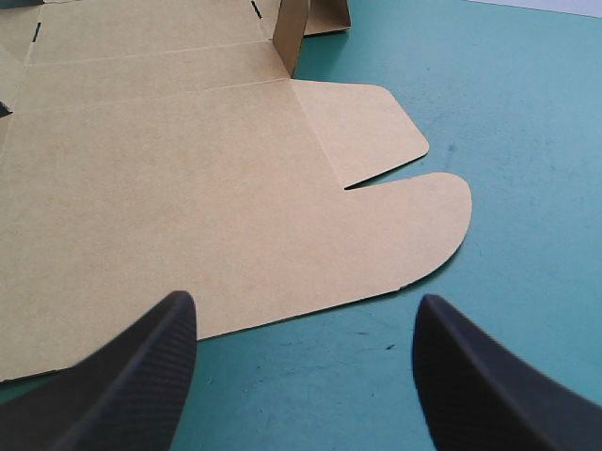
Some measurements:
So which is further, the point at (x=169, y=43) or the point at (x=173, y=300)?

the point at (x=169, y=43)

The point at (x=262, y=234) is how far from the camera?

13.3 inches

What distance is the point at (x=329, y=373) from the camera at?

10.5 inches

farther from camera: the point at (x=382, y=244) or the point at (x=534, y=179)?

the point at (x=534, y=179)

